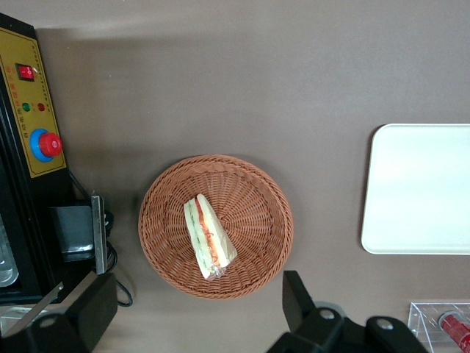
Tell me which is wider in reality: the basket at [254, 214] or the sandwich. basket
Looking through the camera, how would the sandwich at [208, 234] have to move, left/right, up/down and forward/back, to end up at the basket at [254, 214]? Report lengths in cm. 9 to the right / 3 up / 7 forward
